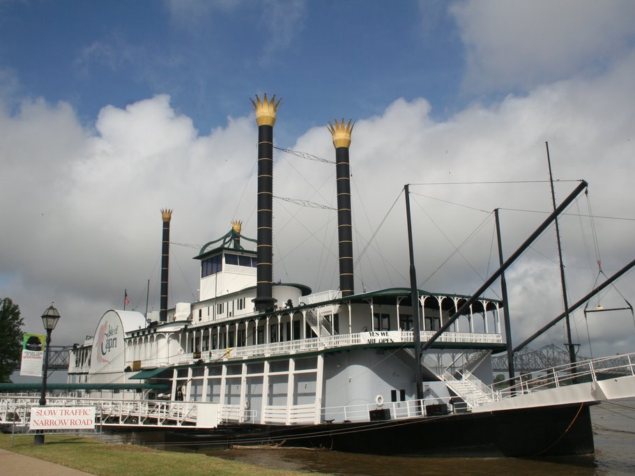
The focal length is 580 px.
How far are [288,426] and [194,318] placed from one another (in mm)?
19573

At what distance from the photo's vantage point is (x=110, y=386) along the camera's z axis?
4146 centimetres

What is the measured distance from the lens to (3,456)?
15991 millimetres

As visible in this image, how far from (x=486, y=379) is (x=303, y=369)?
899 centimetres

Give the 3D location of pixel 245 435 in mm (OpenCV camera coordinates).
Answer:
(-3404, 9297, 27113)

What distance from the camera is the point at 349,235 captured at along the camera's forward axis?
134 ft

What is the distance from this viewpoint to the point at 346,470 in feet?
67.6

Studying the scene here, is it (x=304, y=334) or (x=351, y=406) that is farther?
(x=304, y=334)

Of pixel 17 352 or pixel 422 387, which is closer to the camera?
pixel 422 387

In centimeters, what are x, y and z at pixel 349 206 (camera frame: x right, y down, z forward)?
(233, -227, 4197)

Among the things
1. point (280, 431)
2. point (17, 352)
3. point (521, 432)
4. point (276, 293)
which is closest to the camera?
point (521, 432)

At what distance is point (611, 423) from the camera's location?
157 ft

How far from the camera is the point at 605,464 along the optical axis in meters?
21.6

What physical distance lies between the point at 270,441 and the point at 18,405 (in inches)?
515

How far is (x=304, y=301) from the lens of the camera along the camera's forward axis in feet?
106

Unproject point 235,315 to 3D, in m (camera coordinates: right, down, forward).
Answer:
(-5.46, 5.19, 38.66)

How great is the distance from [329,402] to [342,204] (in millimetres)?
18054

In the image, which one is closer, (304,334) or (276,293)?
(304,334)

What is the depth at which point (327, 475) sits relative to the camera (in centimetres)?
1333

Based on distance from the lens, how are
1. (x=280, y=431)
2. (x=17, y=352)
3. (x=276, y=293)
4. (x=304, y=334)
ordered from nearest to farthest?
(x=280, y=431) → (x=304, y=334) → (x=276, y=293) → (x=17, y=352)

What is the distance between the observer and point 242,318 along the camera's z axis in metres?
35.1

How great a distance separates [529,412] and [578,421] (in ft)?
9.64

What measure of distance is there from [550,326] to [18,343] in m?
60.8
